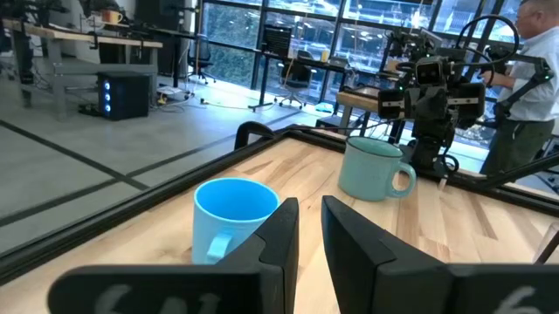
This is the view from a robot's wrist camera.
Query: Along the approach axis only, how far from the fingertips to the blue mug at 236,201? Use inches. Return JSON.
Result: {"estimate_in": 7.7}
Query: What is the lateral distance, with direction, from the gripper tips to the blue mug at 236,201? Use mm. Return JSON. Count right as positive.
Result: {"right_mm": -64}
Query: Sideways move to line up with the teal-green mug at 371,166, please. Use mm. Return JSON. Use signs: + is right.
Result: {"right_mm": 148}
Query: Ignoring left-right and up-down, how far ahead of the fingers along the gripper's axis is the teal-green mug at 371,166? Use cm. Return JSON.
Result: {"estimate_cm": 37.7}
